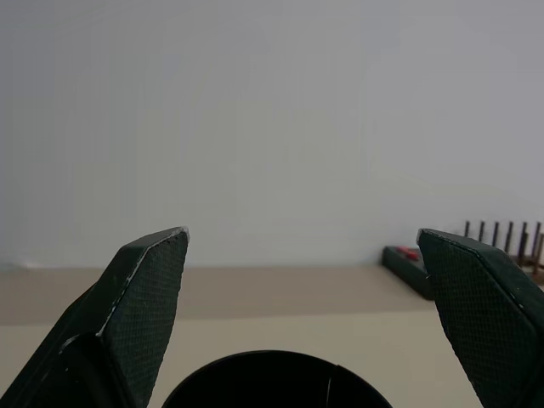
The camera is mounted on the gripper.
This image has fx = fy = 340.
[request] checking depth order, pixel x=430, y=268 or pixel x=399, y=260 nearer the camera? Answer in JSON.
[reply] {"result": "pixel x=430, y=268"}
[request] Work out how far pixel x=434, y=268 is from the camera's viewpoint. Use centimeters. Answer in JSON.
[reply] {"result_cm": 9.4}
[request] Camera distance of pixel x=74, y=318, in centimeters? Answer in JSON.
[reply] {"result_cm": 5.8}
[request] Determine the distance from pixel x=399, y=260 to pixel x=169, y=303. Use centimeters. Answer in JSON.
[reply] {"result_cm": 58.5}
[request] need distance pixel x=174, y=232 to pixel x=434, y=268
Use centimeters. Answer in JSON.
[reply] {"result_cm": 7.4}
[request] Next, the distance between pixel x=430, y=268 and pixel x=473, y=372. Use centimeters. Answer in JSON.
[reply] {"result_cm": 2.9}
